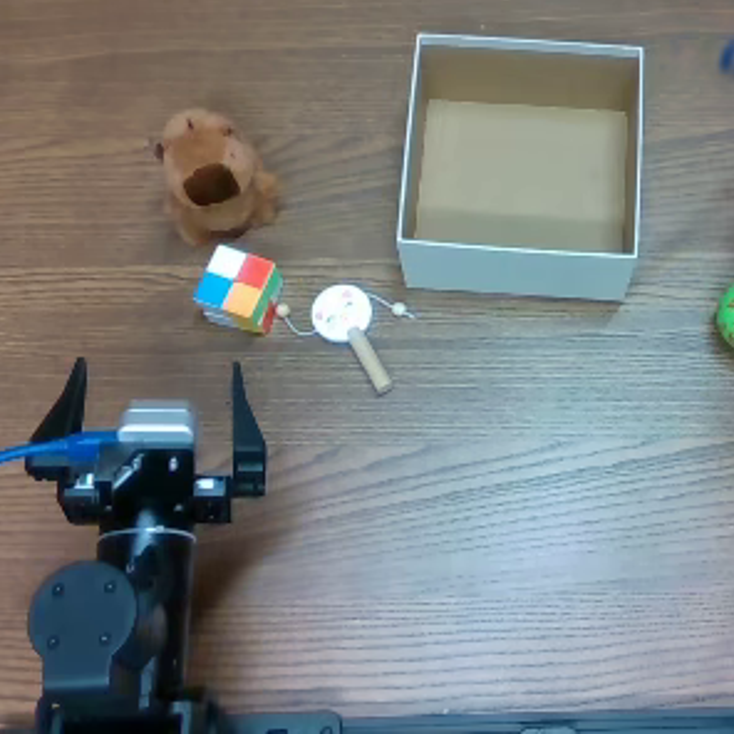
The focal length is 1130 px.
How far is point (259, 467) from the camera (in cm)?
72.8
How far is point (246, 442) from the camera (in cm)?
71.4
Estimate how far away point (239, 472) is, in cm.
72.4
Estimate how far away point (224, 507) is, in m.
0.714
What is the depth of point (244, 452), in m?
0.709
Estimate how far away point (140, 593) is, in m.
0.603
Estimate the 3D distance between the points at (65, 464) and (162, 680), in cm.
14.0
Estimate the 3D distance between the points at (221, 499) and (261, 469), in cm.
3.6
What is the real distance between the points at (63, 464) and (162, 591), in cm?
9.7
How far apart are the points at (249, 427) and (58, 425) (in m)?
0.115
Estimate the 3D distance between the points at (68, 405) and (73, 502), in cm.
6.2
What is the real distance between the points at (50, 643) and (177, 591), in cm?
10.4
